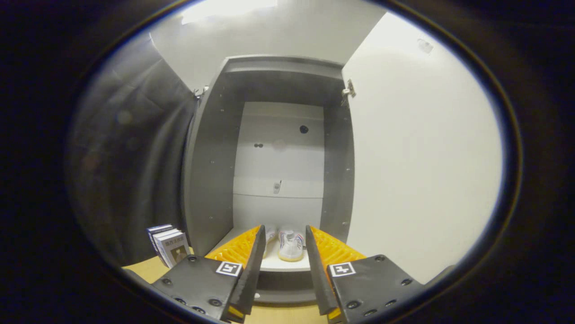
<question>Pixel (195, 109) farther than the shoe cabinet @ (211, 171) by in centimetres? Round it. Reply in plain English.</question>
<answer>The gap is 49 cm.</answer>
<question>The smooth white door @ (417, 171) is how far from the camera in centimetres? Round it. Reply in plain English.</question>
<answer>It's roughly 13 cm from the lens.</answer>
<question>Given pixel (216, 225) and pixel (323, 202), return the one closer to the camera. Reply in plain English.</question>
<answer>Pixel (216, 225) is closest.</answer>
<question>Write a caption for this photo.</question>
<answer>A two-fingered gripper reaches toward an open grey cabinet with pale shoes inside.</answer>
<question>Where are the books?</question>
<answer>Left of the cabinet</answer>
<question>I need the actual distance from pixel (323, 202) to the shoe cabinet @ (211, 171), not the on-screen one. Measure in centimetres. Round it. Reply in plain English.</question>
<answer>Estimated: 40 cm.</answer>
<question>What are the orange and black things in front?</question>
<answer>Gripper fingers</answer>
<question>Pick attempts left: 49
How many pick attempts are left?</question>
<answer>There are 49 pick attempts left.</answer>
